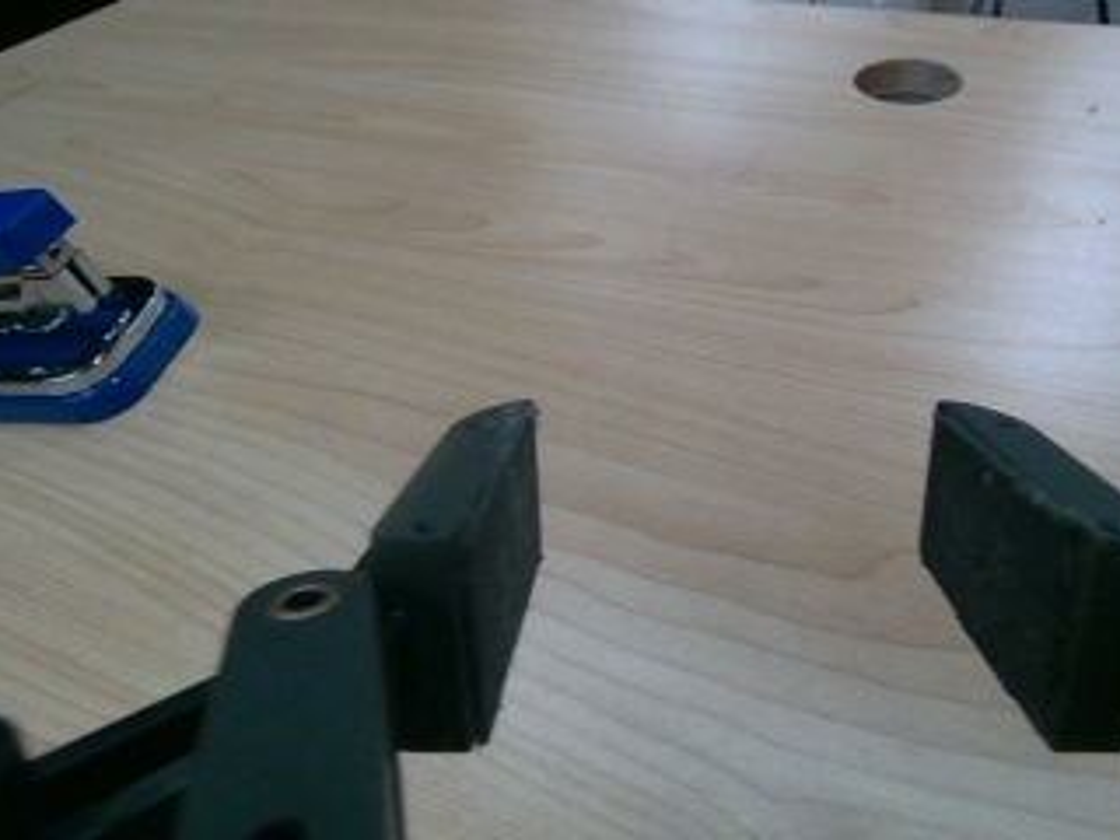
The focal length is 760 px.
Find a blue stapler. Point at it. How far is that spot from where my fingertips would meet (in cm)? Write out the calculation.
Where the fingertips would meet: at (734, 463), depth ≈ 11.2 cm
Blue stapler: at (61, 337), depth ≈ 24.3 cm
Forward = object depth - fingertip depth = 24.3 - 11.2 = 13.1 cm
Right of the fingertips ≈ -20.6 cm
Down from the fingertips ≈ -3.3 cm
Straight-line distance = √(forward² + right² + down²) = √(13.1² + (-20.6)² + (-3.3)²) = 24.6 cm
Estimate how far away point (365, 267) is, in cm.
28.9
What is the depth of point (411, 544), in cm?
6.8
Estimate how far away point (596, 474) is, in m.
0.211
